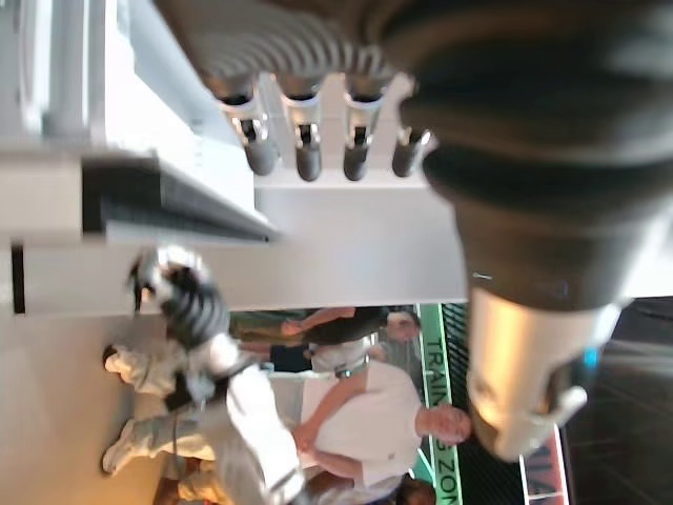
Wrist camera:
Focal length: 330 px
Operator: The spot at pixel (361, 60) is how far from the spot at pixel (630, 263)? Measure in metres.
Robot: 0.067
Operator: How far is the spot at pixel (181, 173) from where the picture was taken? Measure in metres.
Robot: 0.121
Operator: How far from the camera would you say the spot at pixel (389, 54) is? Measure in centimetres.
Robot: 6.1
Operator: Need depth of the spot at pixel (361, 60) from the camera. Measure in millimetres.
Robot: 71
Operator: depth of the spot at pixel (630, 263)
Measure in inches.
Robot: 2.4
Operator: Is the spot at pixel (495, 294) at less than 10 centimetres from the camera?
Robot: yes
